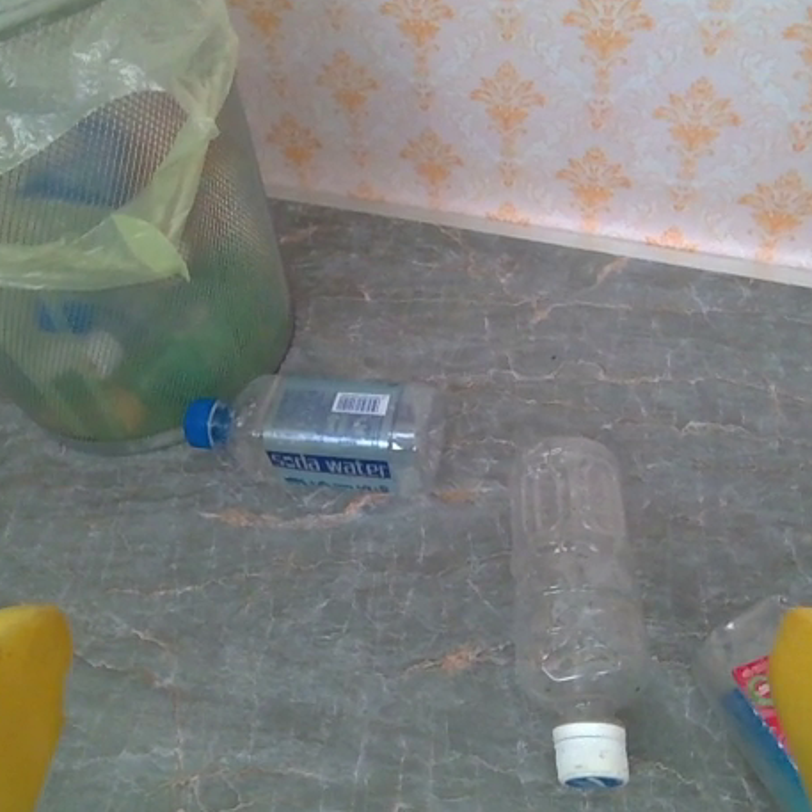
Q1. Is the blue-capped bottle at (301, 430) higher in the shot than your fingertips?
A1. Yes

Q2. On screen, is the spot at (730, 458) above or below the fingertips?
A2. Above

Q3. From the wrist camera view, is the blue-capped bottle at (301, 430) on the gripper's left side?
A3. Yes

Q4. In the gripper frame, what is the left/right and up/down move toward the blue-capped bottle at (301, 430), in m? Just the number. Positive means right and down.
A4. [-0.070, 0.130]

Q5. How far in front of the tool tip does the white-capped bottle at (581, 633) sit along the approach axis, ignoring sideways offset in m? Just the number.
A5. 0.161

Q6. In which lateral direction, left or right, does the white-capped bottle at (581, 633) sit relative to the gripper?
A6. right

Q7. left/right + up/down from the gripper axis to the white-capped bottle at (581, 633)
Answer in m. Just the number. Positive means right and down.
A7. [0.072, 0.166]

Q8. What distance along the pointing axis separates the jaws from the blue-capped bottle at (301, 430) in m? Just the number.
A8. 0.281

